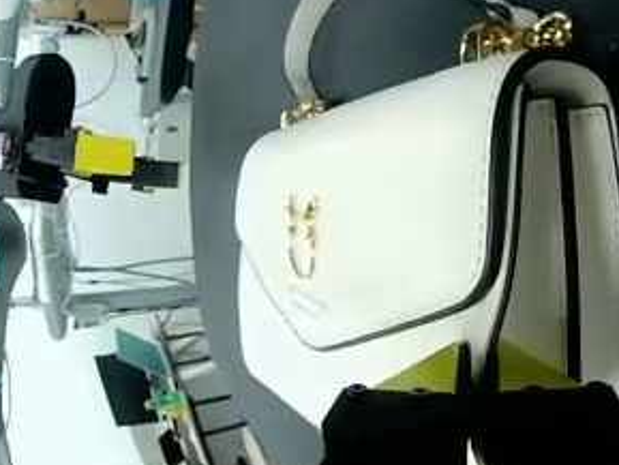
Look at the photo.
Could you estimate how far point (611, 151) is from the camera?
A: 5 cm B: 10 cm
B: 10 cm
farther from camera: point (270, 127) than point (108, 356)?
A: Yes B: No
B: No
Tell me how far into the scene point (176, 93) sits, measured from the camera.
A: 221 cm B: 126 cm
B: 126 cm
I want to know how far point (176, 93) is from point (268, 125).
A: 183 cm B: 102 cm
B: 102 cm
